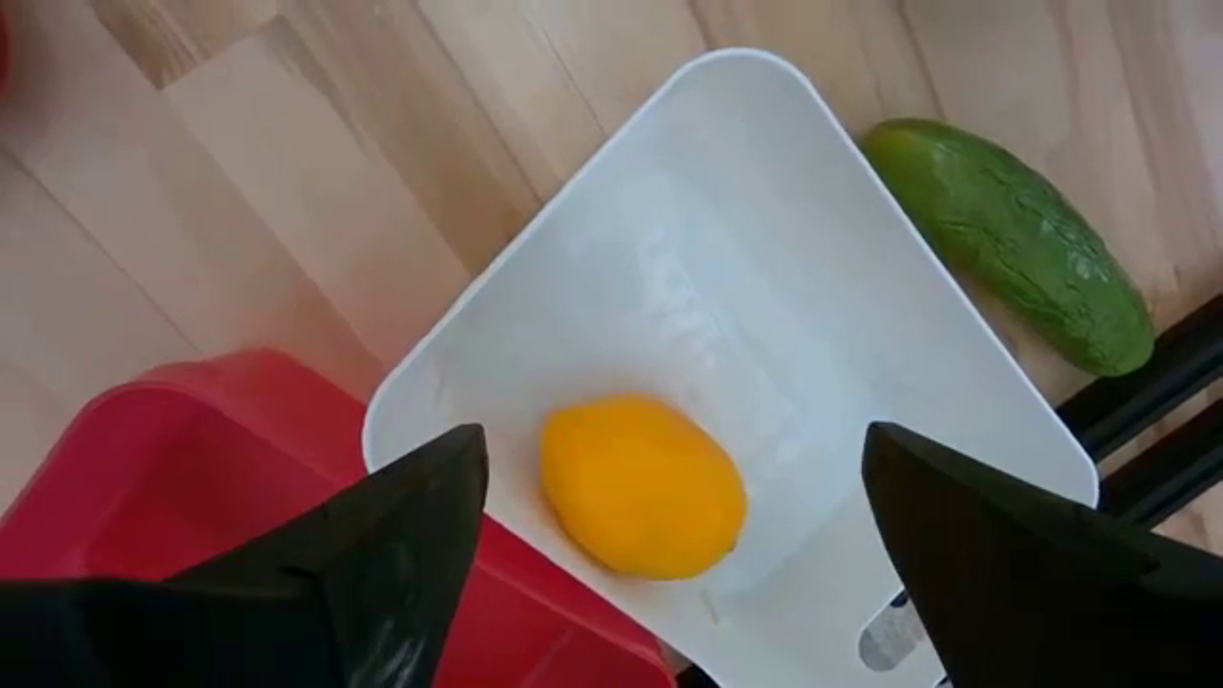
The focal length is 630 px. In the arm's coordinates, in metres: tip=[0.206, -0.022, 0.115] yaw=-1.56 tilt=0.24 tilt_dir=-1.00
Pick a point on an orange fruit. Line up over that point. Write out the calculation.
Orange fruit: at (641, 486)
Spot straight below the gripper: (582, 321)
Gap right in the picture ≈ 0.012 m
Gap up in the picture ≈ -0.043 m
Picture right, in the arm's axes = (cos(yaw), sin(yaw)) = (cos(-1.56), sin(-1.56)) = (0.011, -1.000)
Picture up, in the arm's axes = (-sin(yaw), cos(yaw)) = (1.000, 0.011)
Move = gap right × picture right + gap up × picture up = 0.012 × (0.011, -1.000) + (-0.043) × (1.000, 0.011) = (-0.043, -0.012) m
New position = tip + move = (0.206, -0.022) + (-0.043, -0.012) = (0.163, -0.034) m
Distance to move = √((-0.043)² + (-0.012)²) = 0.045 m
Lined up already (within 0.02 m)? 0.045 ≥ 0.02, so no
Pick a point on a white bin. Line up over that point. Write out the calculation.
White bin: at (767, 249)
Spot straight below the gripper: (582, 321)
Gap right in the picture ≈ 0.070 m
Gap up in the picture ≈ 0.026 m
Picture right, in the arm's axes = (cos(yaw), sin(yaw)) = (cos(-1.56), sin(-1.56)) = (0.011, -1.000)
Picture up, in the arm's axes = (-sin(yaw), cos(yaw)) = (1.000, 0.011)
Move = gap right × picture right + gap up × picture up = 0.070 × (0.011, -1.000) + 0.026 × (1.000, 0.011) = (0.027, -0.070) m
New position = tip + move = (0.206, -0.022) + (0.027, -0.070) = (0.233, -0.092) m
Distance to move = √(0.027² + (-0.070)²) = 0.075 m
Lined up already (within 0.02 m)? 0.075 ≥ 0.02, so no
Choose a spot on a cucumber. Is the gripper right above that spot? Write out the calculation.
Cucumber: at (1011, 249)
Spot straight below the gripper: (582, 321)
Gap right in the picture ≈ 0.150 m
Gap up in the picture ≈ 0.027 m
Picture right, in the arm's axes = (cos(yaw), sin(yaw)) = (cos(-1.56), sin(-1.56)) = (0.011, -1.000)
Picture up, in the arm's axes = (-sin(yaw), cos(yaw)) = (1.000, 0.011)
Move = gap right × picture right + gap up × picture up = 0.150 × (0.011, -1.000) + 0.027 × (1.000, 0.011) = (0.029, -0.150) m
New position = tip + move = (0.206, -0.022) + (0.029, -0.150) = (0.235, -0.172) m
Distance to move = √(0.029² + (-0.150)²) = 0.153 m
Lined up (within 0.02 m)? 0.153 ≥ 0.02, so no
